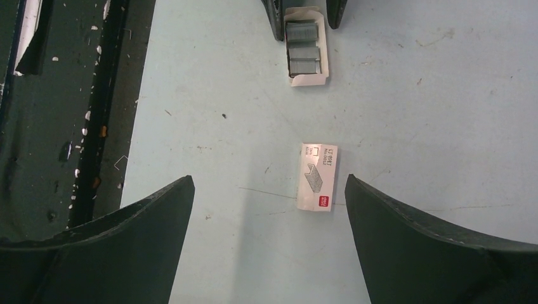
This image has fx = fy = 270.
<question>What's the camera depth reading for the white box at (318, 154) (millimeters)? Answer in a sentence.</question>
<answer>The distance from the camera to the white box at (318, 154) is 218 mm.</answer>
